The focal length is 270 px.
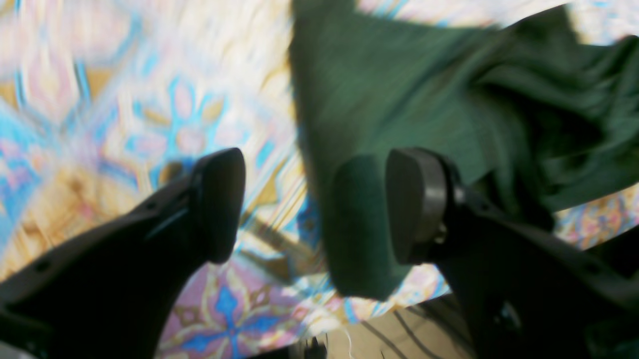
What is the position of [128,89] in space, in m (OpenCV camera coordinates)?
(-0.105, -0.049, 0.143)

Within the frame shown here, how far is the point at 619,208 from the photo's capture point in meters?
0.28

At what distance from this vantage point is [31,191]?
0.14 meters

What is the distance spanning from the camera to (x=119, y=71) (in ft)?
0.46

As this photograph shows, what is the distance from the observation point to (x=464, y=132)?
7.84 inches

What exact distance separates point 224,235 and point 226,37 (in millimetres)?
119

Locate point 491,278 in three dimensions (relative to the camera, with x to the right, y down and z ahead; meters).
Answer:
(0.043, 0.025, 0.070)

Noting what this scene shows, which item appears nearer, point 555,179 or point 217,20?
point 217,20

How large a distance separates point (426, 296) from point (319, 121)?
0.17 metres

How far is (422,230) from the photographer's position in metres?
0.08

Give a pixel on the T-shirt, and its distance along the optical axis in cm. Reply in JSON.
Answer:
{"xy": [399, 89], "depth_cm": 18.4}

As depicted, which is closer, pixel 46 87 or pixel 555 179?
pixel 46 87

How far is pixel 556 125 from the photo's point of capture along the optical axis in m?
0.22

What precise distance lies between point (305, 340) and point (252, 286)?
6.0cm

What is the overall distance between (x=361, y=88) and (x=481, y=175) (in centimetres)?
11.3

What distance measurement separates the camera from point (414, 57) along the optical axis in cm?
18.6

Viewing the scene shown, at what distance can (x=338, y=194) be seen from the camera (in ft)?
0.60
